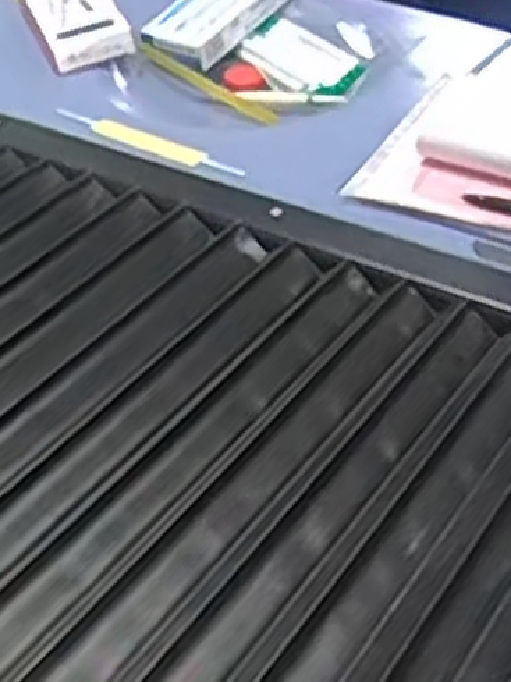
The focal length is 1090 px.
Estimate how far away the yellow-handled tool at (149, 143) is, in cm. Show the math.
Opposite edges: (55, 111), (244, 177)
Physical size parallel to the image plane: about 15.7 cm
Size in pixels = sqrt((244 - 55)^2 + (177 - 111)^2) = 200 px
Depth = focal length * physical size / size in pixels = 1090 * 15.7 / 200 = 85.6 cm
